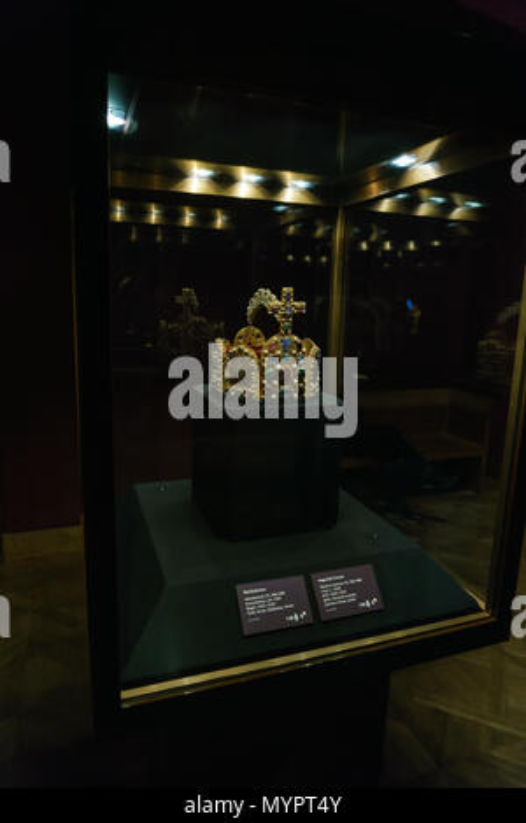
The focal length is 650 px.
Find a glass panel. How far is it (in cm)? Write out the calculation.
Location: (288, 471)
Endpoints: (272, 98), (309, 650)
Span in the image = √((309 − 272)² + (650 − 98)²) = 553 px
Real span ≈ 112.6 cm
Depth = focal length × real span / span in the image = 650 × 112.6 / 553 = 132.4 cm
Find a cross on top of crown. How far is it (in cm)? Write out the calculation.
Location: (286, 310)
Endpoints: (283, 337), (290, 286)
Span in the image = √((290 − 283)² + (337 − 286)²) = 51 px
Real span ≈ 10.9 cm
Depth = focal length × real span / span in the image = 650 × 10.9 / 51 = 138.9 cm
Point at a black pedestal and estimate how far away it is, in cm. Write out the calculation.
Location: (265, 477)
Endpoints: (193, 470), (337, 482)
Span in the image = √((337 − 193)² + (482 − 470)²) = 144 px
Real span ≈ 28.5 cm
Depth = focal length × real span / span in the image = 650 × 28.5 / 144 = 128.6 cm
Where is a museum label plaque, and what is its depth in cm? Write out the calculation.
Location: (274, 604)
Endpoints: (239, 608), (307, 601)
Span in the image = √((307 − 239)² + (608 − 601)²) = 68 px
Real span ≈ 12.1 cm
Depth = focal length × real span / span in the image = 650 × 12.1 / 68 = 115.7 cm
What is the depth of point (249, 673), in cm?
107.2
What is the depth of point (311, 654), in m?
1.113
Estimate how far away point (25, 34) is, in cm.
174.9
